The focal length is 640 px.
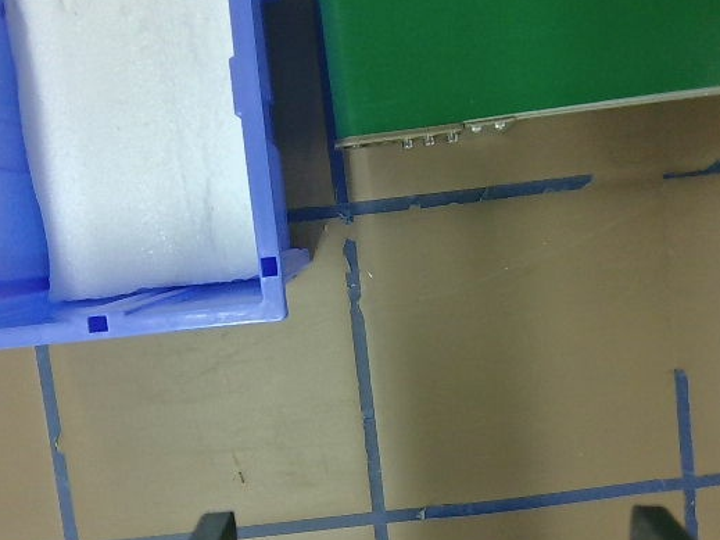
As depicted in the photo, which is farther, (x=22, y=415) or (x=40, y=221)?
(x=22, y=415)

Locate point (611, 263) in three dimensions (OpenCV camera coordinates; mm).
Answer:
(187, -5, 476)

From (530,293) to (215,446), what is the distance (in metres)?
0.27

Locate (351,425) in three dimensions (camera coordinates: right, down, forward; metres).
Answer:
(-0.006, 0.119, 0.488)

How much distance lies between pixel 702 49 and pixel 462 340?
0.25m

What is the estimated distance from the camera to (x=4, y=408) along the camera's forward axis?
0.49 meters

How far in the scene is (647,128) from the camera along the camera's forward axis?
470 mm

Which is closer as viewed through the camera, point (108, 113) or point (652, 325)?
point (108, 113)

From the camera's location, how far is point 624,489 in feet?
1.59

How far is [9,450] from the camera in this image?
496mm

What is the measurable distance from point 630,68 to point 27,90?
395mm

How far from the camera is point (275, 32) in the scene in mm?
473

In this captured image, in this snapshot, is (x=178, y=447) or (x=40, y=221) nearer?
(x=40, y=221)

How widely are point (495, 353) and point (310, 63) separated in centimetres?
25.4

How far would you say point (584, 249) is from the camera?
0.47 meters

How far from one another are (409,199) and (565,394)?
0.19 m

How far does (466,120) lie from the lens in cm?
40.0

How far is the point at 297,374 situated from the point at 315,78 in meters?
0.22

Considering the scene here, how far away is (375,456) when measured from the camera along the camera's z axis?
48.9 centimetres

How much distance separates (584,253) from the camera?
47.6 centimetres

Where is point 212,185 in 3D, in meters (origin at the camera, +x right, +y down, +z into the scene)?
(-0.101, -0.058, 0.447)
